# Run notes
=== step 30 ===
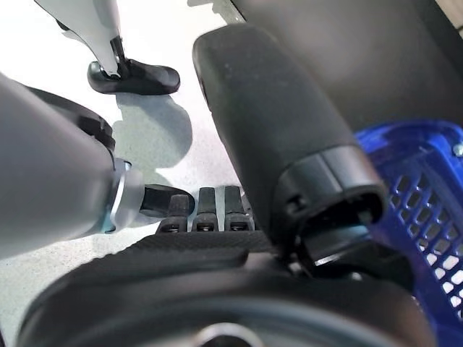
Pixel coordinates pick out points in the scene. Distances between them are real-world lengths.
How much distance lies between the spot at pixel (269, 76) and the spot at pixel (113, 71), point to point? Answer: Approximately 46.2 cm
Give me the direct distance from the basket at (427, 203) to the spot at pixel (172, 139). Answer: Approximately 44.9 cm
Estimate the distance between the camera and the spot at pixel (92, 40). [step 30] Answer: Approximately 33.0 cm
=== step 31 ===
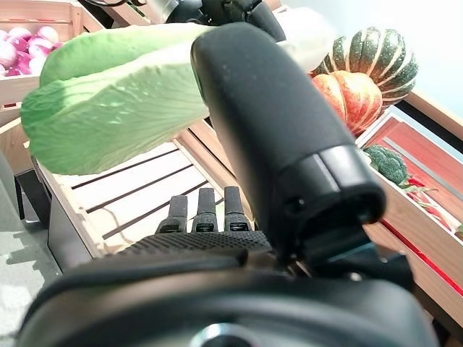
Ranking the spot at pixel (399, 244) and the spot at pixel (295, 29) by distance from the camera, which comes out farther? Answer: The spot at pixel (399, 244)
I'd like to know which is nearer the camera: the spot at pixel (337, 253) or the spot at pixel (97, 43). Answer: The spot at pixel (337, 253)
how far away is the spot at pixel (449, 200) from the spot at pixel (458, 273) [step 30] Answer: Approximately 12.6 cm
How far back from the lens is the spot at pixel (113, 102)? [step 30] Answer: Approximately 47.4 cm
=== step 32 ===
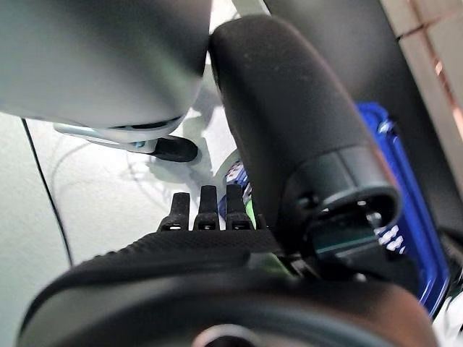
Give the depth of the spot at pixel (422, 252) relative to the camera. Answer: Approximately 37.8 cm
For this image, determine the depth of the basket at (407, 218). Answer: Approximately 37.1 cm
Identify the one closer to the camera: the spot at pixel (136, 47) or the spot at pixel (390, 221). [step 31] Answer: The spot at pixel (136, 47)
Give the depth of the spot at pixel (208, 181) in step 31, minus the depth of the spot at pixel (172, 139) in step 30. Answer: 13.7 cm
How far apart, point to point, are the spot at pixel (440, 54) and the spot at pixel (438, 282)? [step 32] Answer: Approximately 38.4 cm
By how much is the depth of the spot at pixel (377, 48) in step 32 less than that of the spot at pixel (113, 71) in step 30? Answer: 9.8 cm
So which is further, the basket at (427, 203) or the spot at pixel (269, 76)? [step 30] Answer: The basket at (427, 203)
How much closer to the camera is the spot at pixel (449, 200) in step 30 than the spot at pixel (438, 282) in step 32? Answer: 12.1 cm
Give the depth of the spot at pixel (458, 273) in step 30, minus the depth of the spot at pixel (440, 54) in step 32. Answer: 5.0 cm
